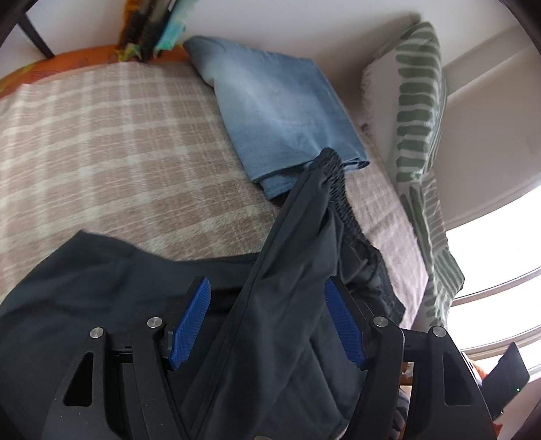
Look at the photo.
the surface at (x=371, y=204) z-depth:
36.0 centimeters
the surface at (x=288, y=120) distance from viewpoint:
24.4 centimeters
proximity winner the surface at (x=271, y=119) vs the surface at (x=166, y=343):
the surface at (x=166, y=343)
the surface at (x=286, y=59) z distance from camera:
28.7 centimeters
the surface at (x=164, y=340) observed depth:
6.0 centimeters
